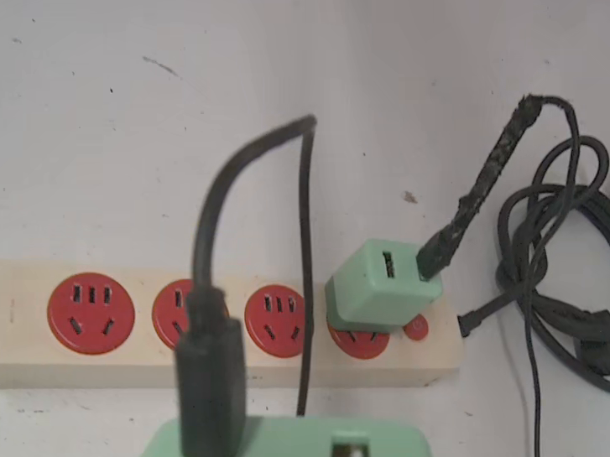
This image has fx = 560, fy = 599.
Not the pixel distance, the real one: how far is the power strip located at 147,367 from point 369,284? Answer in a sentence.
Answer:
The estimated distance from point 369,284 to the power strip located at 147,367 is 4.4 inches.
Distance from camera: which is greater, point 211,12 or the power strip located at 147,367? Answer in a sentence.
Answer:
As for point 211,12 and the power strip located at 147,367, the farther away is point 211,12.
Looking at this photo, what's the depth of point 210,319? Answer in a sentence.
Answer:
Seen from the camera, point 210,319 lies at a depth of 2.8 inches.
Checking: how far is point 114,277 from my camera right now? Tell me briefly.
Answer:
Looking through the camera, point 114,277 is about 10.0 inches away.
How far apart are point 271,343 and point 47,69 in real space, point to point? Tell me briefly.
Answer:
The straight-line distance between point 271,343 and point 47,69 is 7.8 inches.
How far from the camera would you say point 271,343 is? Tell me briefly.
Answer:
Along the camera's viewing axis, point 271,343 is 10.9 inches out.
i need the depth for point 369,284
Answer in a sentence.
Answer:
Seen from the camera, point 369,284 lies at a depth of 10.7 inches.
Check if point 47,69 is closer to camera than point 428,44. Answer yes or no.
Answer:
Yes
